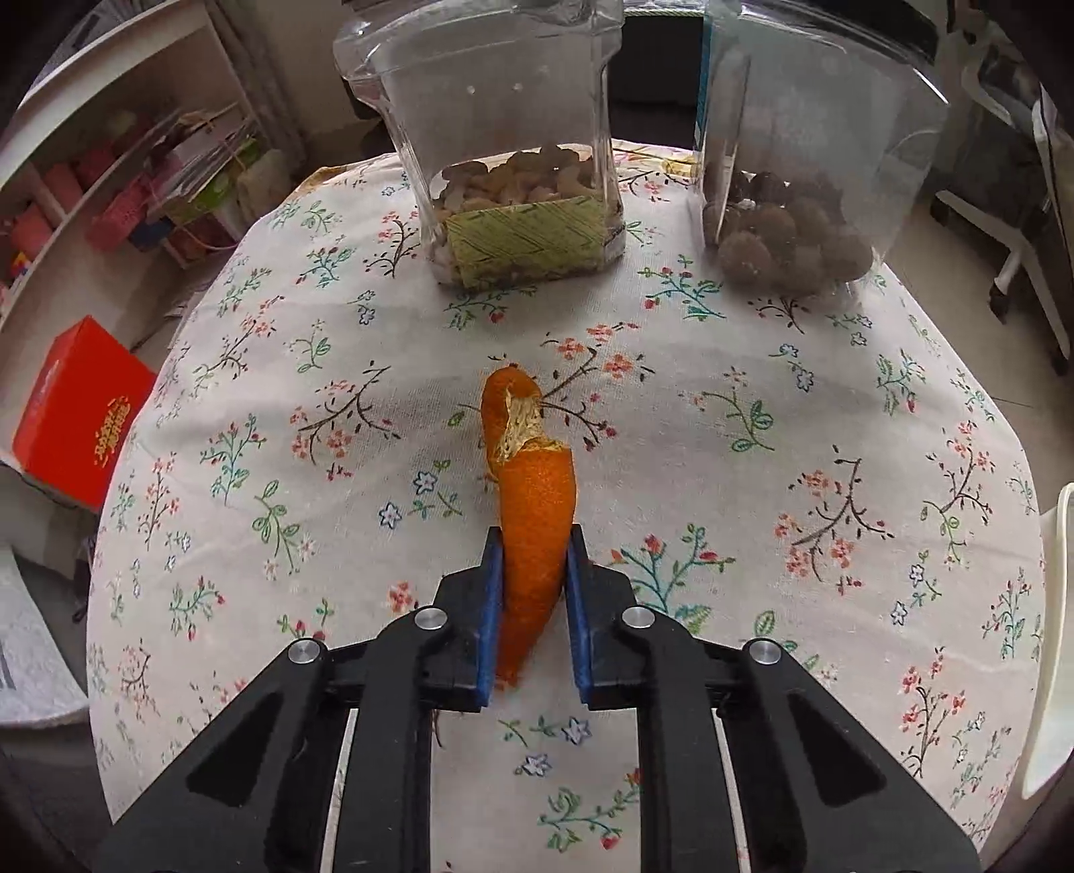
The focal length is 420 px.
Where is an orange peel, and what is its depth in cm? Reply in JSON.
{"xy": [533, 497], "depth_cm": 11.1}
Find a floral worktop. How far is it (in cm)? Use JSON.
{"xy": [268, 417], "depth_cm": 17.1}
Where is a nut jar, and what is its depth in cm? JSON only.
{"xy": [509, 155], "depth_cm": 12.6}
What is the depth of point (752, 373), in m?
0.148
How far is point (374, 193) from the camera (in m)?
0.227
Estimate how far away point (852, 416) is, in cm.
13.5
